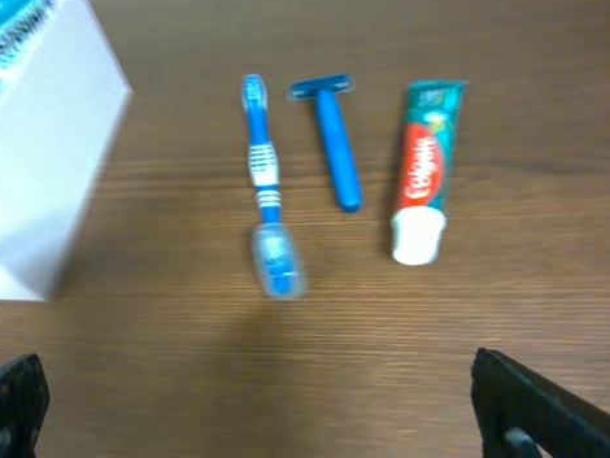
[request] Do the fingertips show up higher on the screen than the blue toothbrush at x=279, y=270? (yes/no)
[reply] No
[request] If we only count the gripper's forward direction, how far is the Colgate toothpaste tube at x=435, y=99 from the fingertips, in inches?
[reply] 7.9 inches
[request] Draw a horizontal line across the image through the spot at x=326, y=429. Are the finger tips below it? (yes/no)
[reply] No
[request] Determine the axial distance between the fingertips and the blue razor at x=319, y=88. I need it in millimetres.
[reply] 237 millimetres
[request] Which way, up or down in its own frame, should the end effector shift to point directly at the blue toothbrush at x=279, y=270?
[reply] Down
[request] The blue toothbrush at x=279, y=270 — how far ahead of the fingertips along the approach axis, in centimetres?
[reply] 10.7 centimetres
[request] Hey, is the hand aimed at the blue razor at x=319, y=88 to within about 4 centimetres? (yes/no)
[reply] No
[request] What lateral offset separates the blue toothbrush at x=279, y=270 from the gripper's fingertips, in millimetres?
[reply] Right: 15 millimetres
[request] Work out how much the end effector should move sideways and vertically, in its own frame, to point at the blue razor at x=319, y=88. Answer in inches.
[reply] Right: 1.9 inches, up: 1.3 inches
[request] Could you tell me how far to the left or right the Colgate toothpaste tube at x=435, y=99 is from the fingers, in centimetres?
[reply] Right: 11.6 centimetres
